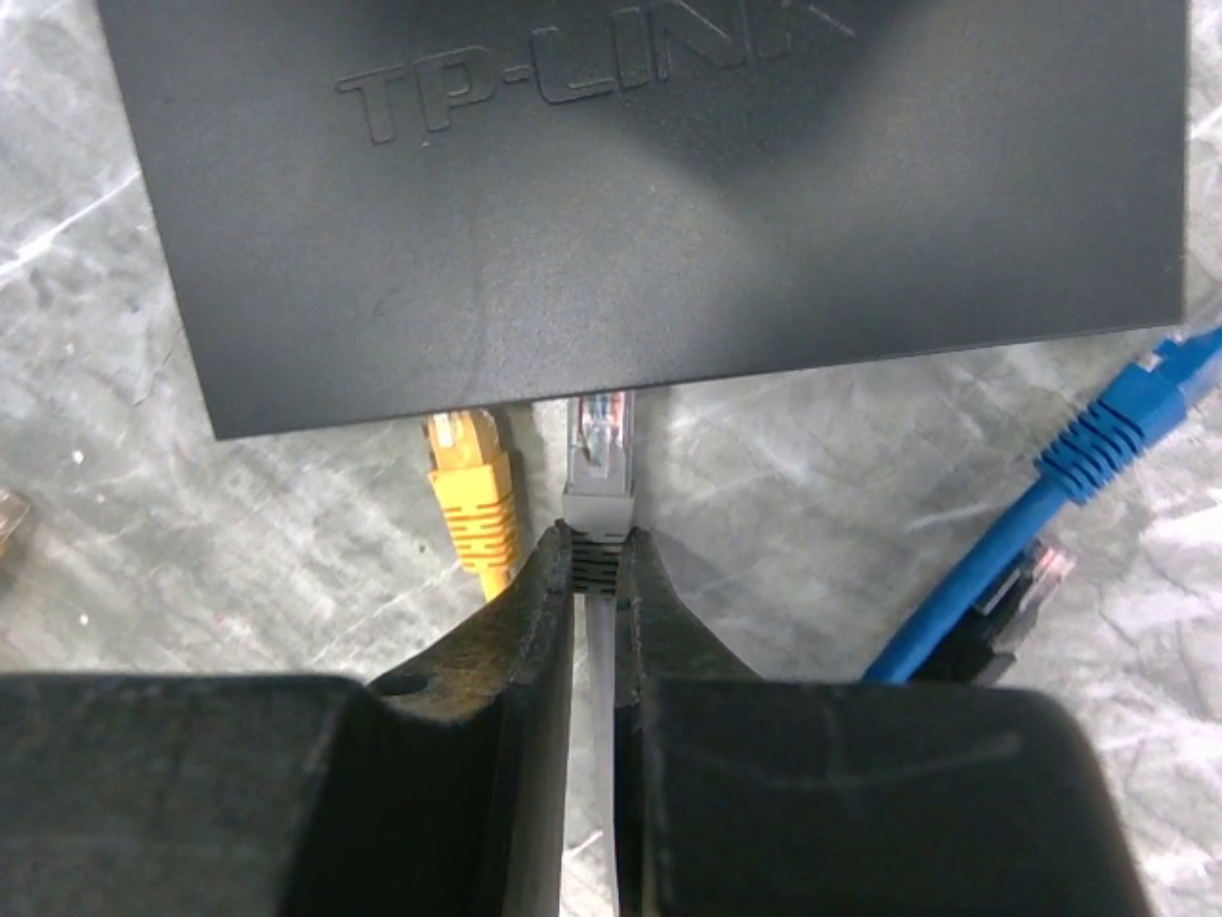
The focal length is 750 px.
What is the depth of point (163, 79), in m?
0.123
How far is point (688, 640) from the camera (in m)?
0.089
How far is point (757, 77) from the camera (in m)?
0.108
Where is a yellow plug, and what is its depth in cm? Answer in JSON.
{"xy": [472, 486], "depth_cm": 14.2}
